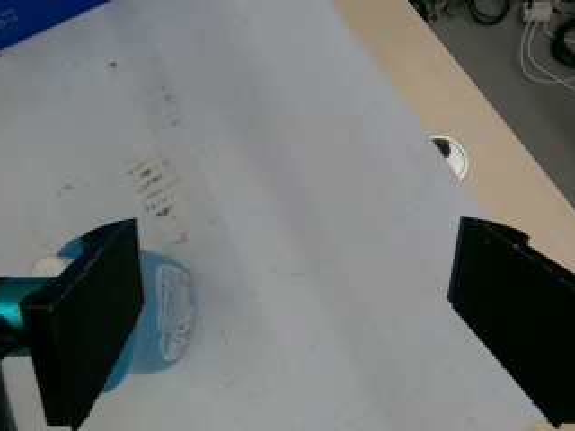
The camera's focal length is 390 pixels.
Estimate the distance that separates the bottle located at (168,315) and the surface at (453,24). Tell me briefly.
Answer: Somewhere around 131.4 cm.
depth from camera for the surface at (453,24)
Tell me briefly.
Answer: Estimated at 123.8 cm.
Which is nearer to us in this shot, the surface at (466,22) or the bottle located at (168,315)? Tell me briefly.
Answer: Looks like the bottle located at (168,315).
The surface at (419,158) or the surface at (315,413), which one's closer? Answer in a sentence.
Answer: That's the surface at (315,413).
